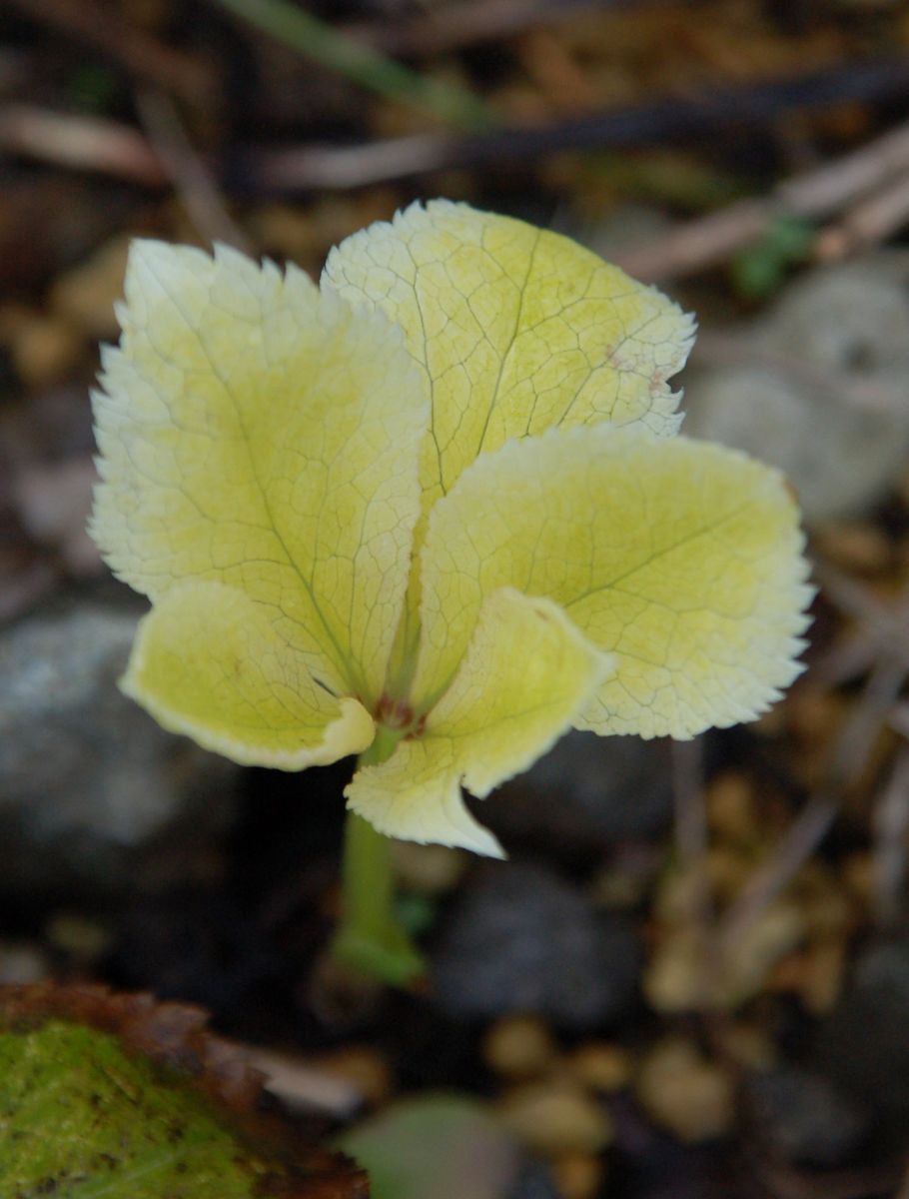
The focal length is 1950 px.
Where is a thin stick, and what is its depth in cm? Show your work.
Location: (187, 170)
Opposite edges: (142, 91), (247, 253)
Span in pixels = sqrt((247 - 142)^2 + (253 - 91)^2) = 193 px
Real span ≈ 2.1 cm
Depth = focal length * real span / span in pixels = 1950 * 2.1 / 193 = 21.2 cm
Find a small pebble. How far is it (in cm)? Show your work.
Location: (806, 1117)
Opposite edges: (746, 1085), (860, 1147)
Span in pixels = sqrt((860 - 746)^2 + (1147 - 1085)^2) = 130 px
Real span ≈ 1.1 cm
Depth = focal length * real span / span in pixels = 1950 * 1.1 / 130 = 16.5 cm
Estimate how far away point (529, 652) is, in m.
0.12
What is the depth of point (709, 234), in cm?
21.3
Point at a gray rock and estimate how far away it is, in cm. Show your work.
Location: (533, 951)
Opposite edges: (443, 931), (639, 972)
Span in pixels = sqrt((639 - 443)^2 + (972 - 931)^2) = 200 px
Real span ≈ 1.8 cm
Depth = focal length * real span / span in pixels = 1950 * 1.8 / 200 = 17.6 cm
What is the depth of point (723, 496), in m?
0.12
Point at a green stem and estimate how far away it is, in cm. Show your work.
Location: (373, 894)
Opposite edges: (376, 976), (378, 729)
Span in pixels = sqrt((378 - 376)^2 + (976 - 729)^2) = 247 px
Real span ≈ 2.0 cm
Depth = focal length * real span / span in pixels = 1950 * 2.0 / 247 = 15.8 cm
